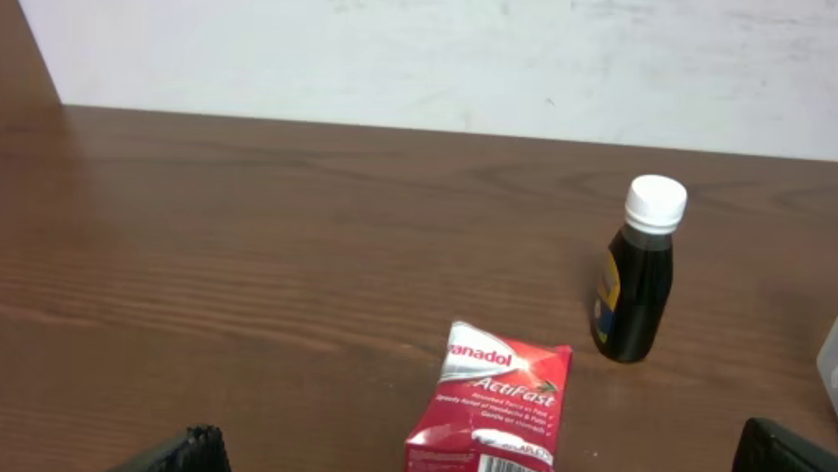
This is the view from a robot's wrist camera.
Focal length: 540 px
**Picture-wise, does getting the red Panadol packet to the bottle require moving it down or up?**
Up.

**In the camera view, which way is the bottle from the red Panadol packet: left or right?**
Right.

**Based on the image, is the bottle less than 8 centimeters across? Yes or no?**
Yes.

